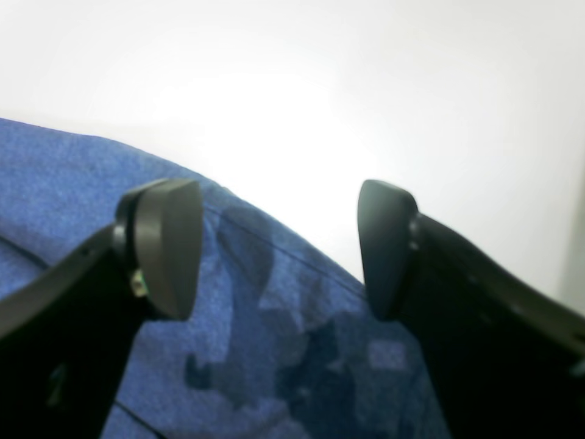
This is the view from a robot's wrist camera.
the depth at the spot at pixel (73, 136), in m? 0.196
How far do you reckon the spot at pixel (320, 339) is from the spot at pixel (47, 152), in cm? 19.0
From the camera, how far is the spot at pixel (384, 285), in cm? 9.3
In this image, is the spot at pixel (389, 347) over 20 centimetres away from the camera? No
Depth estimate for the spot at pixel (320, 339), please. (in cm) 16.7
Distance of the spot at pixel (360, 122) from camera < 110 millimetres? No
